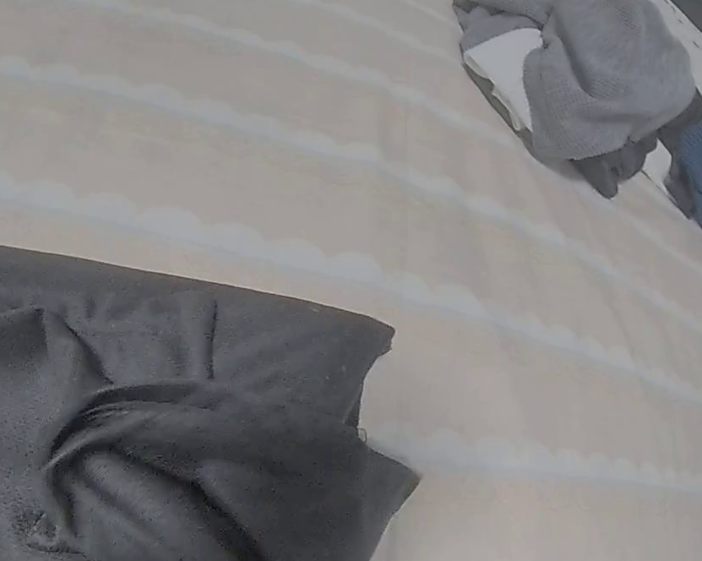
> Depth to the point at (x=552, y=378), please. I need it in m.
roughly 0.240 meters
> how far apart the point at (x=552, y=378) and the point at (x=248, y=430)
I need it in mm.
roughly 186 millimeters
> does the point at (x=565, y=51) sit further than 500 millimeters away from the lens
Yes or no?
no
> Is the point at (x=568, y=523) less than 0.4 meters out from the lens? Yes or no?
yes
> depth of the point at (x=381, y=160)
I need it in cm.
roughly 25.8 centimeters
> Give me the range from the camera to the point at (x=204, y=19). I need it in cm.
roughly 26.1 centimeters
